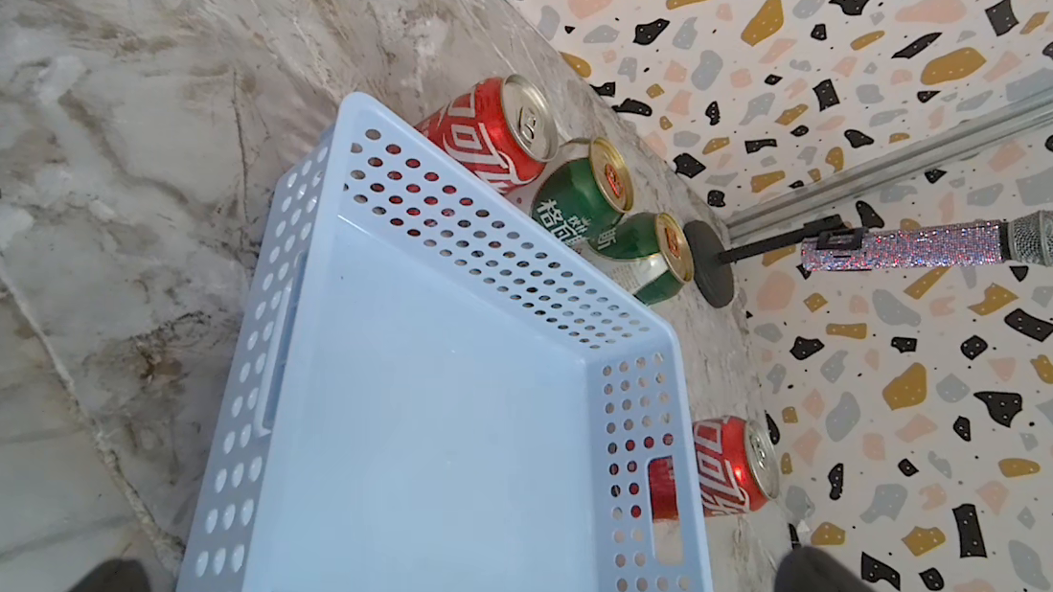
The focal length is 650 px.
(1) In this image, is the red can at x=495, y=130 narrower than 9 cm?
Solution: yes
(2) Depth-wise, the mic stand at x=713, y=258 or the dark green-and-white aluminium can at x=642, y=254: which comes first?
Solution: dark green-and-white aluminium can
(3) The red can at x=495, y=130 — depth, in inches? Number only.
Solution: 14.0
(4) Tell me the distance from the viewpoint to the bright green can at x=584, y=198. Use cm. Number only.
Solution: 41.6
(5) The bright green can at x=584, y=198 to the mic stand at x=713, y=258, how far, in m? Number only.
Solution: 0.480
